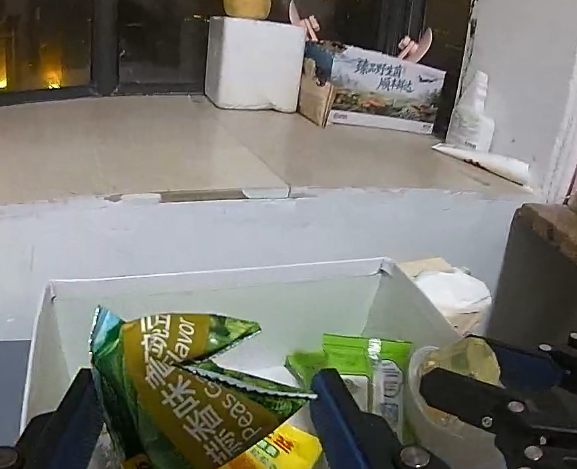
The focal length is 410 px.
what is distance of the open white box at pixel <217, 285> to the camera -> 30.6 cm.
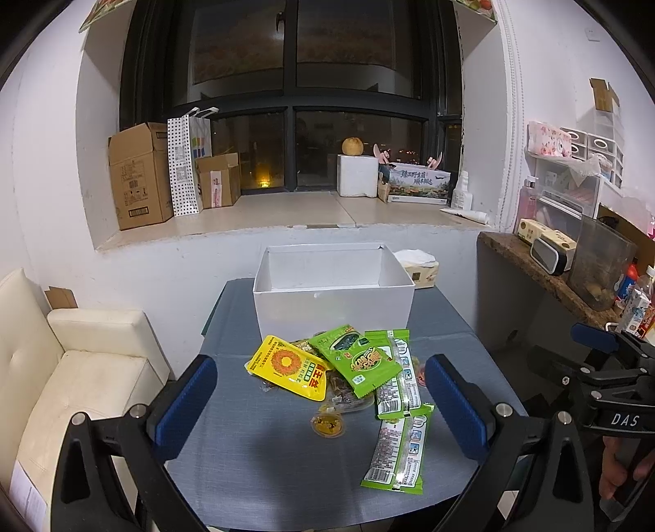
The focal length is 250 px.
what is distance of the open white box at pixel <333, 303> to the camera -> 43.1 cm.
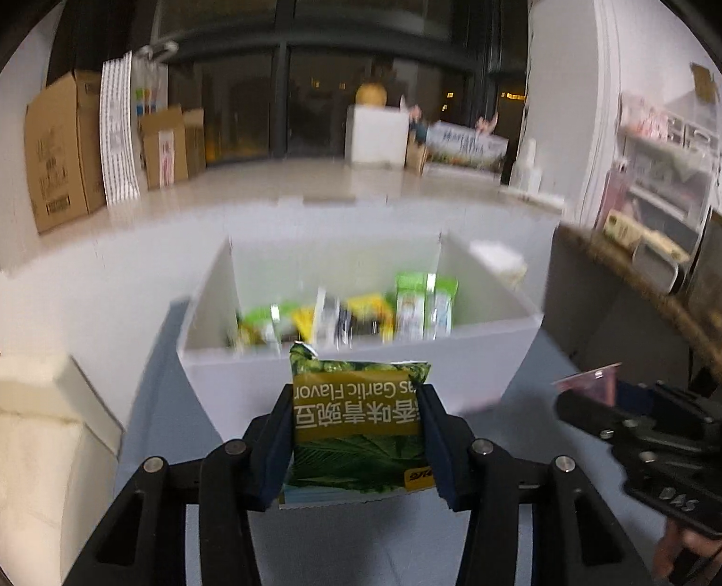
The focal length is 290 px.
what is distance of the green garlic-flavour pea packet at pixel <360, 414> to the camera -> 10.2 cm.
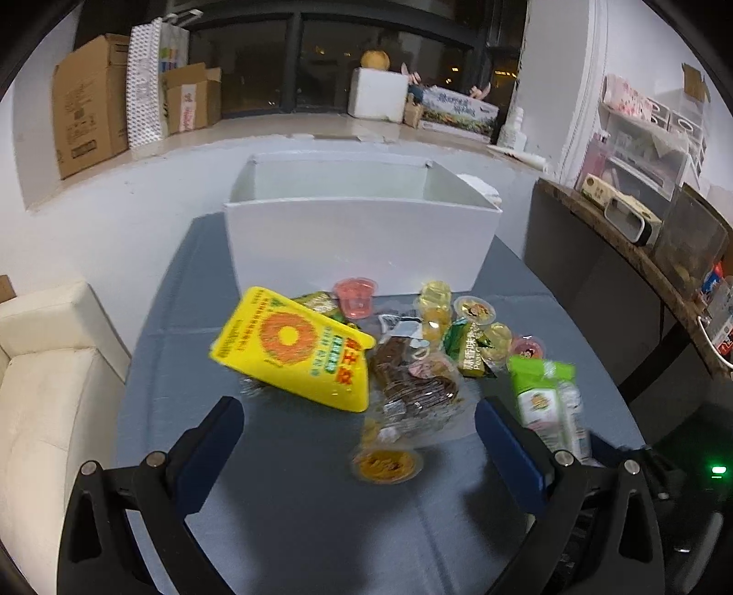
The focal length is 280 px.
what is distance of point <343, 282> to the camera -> 29.3 cm.
